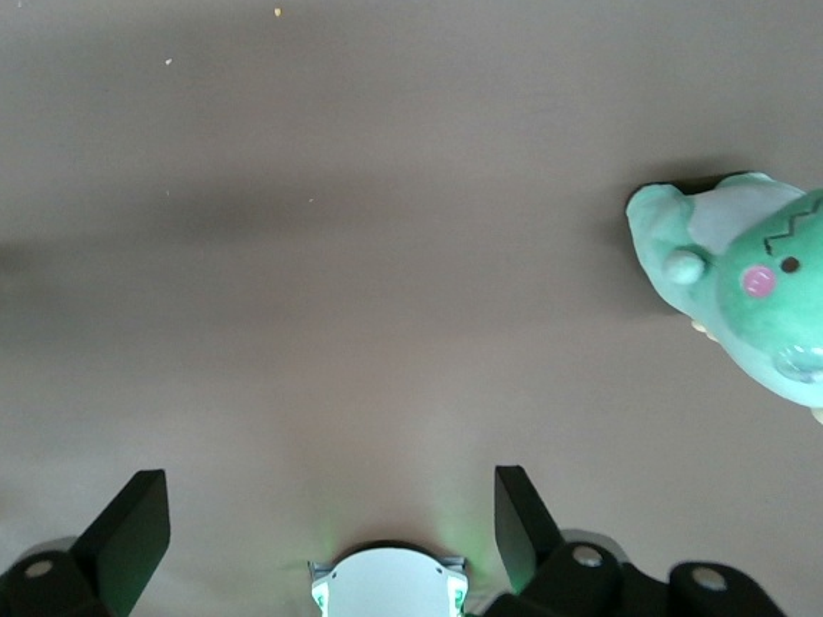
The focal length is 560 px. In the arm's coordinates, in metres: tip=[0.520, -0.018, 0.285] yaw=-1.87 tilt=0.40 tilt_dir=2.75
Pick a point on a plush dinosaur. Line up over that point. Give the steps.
Plush dinosaur: pixel (729, 252)
Going straight down, the gripper lands at: (363, 167)
Offset right in the picture ~ 0.213 m
Offset up in the picture ~ -0.012 m
Picture right, in the arm's axes = (cos(yaw), sin(yaw)) = (cos(-1.87), sin(-1.87)) = (-0.295, -0.956)
Picture up, in the arm's axes = (-sin(yaw), cos(yaw)) = (0.956, -0.295)
Move = offset right * picture right + offset up * picture up = 0.213 * (-0.295, -0.956) + (-0.012) * (0.956, -0.295) = (-0.074, -0.200) m
Goal = tip + move = (0.520, -0.018) + (-0.074, -0.200) = (0.446, -0.218) m
Length of the move = sqrt((-0.074)**2 + (-0.200)**2) = 0.213 m
Lined up to begin with (within 0.02 m)? 0.213 >= 0.02, so no
